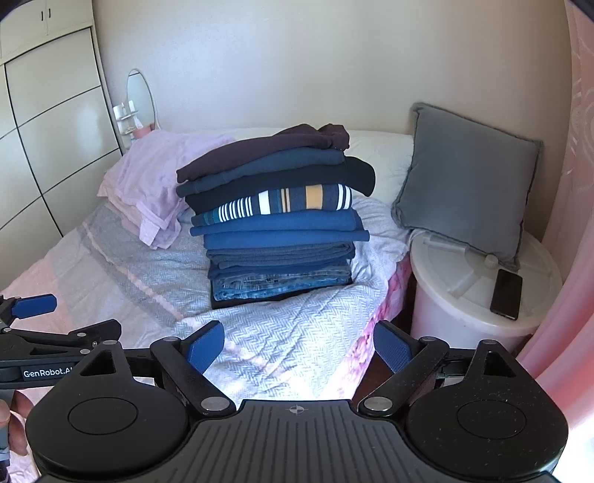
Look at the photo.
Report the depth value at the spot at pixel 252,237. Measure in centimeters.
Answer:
53.7cm from the camera.
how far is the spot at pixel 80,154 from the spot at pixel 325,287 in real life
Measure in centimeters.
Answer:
approx 230.7cm
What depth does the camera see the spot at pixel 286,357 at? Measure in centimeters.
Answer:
Roughly 50.4cm from the viewpoint.
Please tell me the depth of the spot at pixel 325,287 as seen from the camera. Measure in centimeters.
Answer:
The spot at pixel 325,287 sits about 62.9cm away.
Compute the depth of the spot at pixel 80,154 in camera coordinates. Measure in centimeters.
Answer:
Roughly 161.9cm from the viewpoint.
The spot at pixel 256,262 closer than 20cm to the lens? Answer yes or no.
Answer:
no
